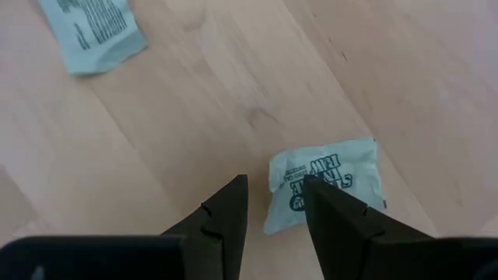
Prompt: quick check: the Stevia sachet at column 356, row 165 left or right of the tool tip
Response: Horizontally, the Stevia sachet at column 356, row 165 is offset from the gripper to the right.

